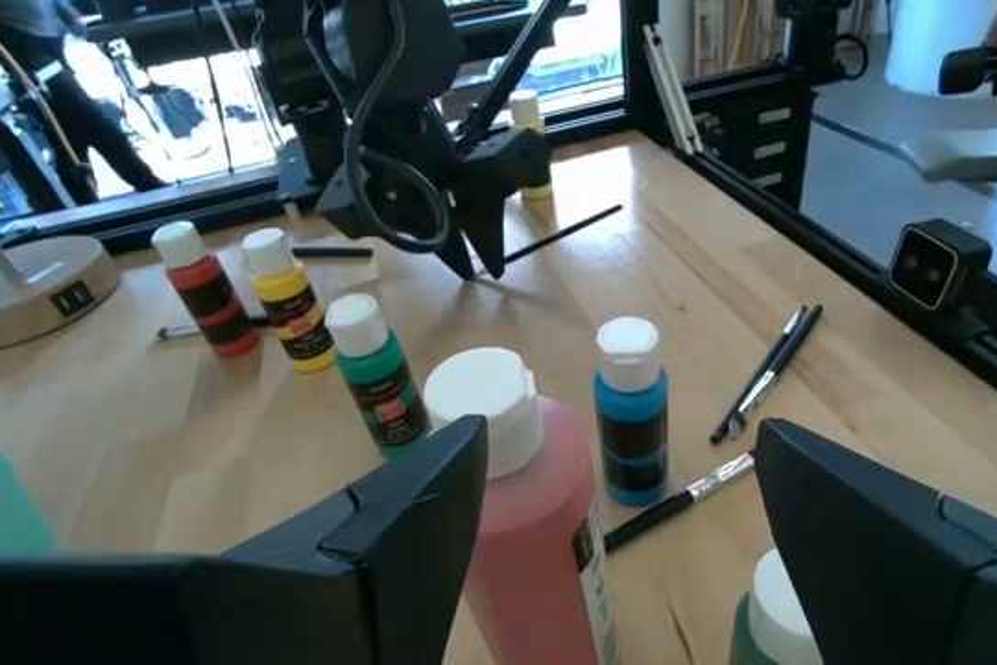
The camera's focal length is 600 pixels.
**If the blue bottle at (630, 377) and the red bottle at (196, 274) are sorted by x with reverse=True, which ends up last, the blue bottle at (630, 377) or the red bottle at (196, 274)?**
the red bottle

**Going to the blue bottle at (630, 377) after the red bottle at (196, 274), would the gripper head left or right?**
right

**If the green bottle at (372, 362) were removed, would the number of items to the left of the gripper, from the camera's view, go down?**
yes

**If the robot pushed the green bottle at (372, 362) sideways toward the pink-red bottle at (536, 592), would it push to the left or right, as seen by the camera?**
right

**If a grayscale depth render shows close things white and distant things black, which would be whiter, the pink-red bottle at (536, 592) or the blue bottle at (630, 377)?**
the pink-red bottle

